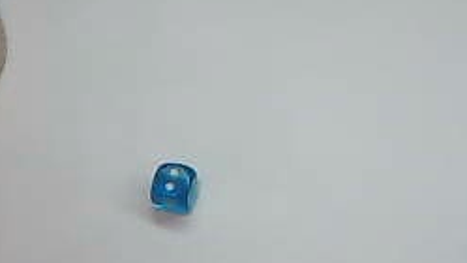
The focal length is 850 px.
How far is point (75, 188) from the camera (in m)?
0.263
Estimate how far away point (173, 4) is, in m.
0.302
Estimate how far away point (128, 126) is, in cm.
27.5
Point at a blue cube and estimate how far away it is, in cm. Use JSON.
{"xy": [177, 185], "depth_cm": 25.2}
